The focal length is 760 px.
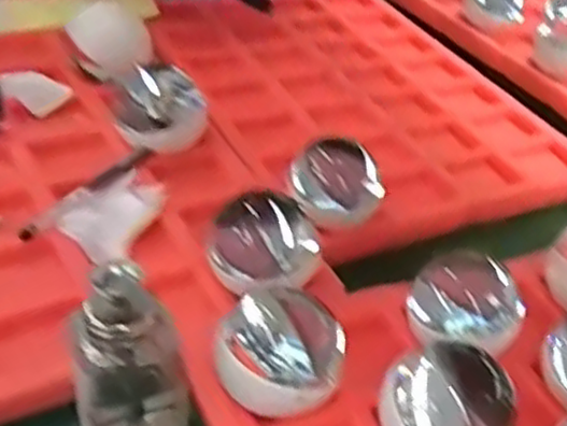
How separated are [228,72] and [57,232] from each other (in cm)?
34.8

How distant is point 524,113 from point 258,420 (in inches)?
20.03

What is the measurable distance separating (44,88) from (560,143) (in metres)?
0.515

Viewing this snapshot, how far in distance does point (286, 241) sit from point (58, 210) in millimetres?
203

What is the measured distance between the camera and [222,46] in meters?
0.919

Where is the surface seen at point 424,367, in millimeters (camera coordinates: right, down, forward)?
(77, 85, 409)

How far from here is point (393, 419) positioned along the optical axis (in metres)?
0.408

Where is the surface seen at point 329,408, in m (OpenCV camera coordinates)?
(0.028, 0.119, 0.454)

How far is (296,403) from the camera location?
445mm

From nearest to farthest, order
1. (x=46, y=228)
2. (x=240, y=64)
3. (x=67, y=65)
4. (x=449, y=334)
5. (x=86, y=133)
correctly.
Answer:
(x=449, y=334) < (x=46, y=228) < (x=86, y=133) < (x=67, y=65) < (x=240, y=64)

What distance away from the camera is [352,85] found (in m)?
0.866

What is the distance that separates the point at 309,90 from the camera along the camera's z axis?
2.832ft

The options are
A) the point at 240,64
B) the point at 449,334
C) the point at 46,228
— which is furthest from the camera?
the point at 240,64

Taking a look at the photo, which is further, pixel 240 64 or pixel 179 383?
pixel 240 64

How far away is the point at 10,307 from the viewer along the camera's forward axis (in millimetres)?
525

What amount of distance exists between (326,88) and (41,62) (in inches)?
11.39

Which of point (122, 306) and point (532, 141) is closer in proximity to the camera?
point (122, 306)

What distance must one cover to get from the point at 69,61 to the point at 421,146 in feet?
1.165

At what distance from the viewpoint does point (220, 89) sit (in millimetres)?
851

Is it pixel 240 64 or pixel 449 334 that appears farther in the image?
pixel 240 64

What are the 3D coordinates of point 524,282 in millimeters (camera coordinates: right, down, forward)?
(196, 56, 603)

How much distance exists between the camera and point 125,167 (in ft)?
2.214

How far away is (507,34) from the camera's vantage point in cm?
97.5
